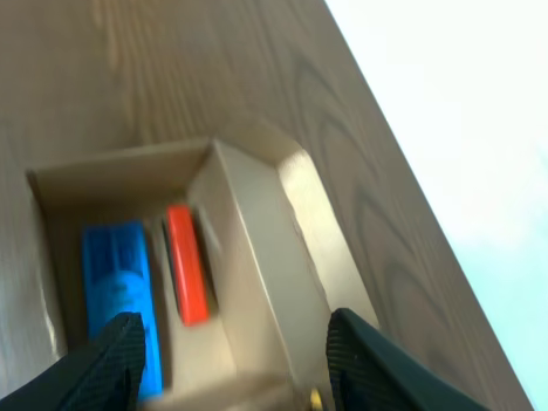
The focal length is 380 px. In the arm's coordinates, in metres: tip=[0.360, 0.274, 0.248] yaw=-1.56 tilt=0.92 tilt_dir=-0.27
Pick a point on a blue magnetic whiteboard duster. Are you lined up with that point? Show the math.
Blue magnetic whiteboard duster: pixel (115, 253)
Spot straight below the gripper: (128, 363)
Error right in the image ≈ -0.024 m
Error up in the image ≈ 0.084 m
Image right, in the arm's axes = (cos(yaw), sin(yaw)) = (cos(-1.56), sin(-1.56)) = (0.011, -1.000)
Image up, in the arm's axes = (-sin(yaw), cos(yaw)) = (1.000, 0.011)
Move = error right × image right + error up × image up = -0.024 × (0.011, -1.000) + 0.084 × (1.000, 0.011) = (0.084, 0.025) m
Goal = tip + move = (0.360, 0.274) + (0.084, 0.025) = (0.444, 0.299) m
Distance to move = √(0.084² + 0.025²) = 0.088 m
Lined up (within 0.02 m)? 0.088 ≥ 0.02, so no
